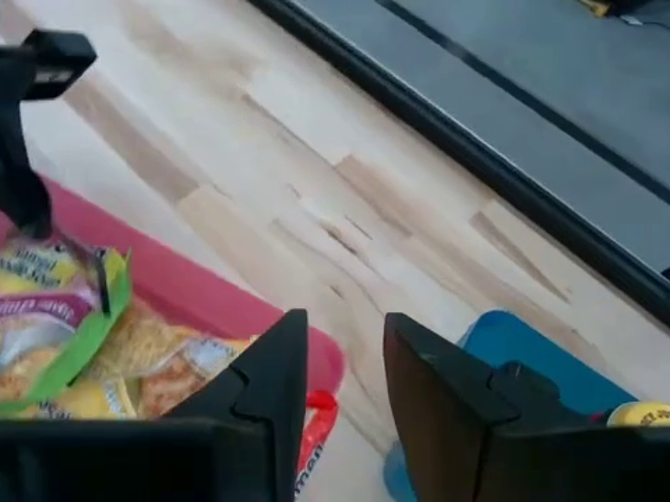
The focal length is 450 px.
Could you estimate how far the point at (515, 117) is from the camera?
Around 1.88 metres.
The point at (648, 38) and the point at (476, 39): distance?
Around 0.93 metres.
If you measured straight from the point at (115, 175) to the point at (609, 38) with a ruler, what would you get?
Around 2.59 metres.
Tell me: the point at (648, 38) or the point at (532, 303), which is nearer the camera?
The point at (532, 303).
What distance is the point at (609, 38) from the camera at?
Around 2.25 metres.
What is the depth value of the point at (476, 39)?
Around 2.07 metres.
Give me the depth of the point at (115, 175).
Around 0.35 metres.
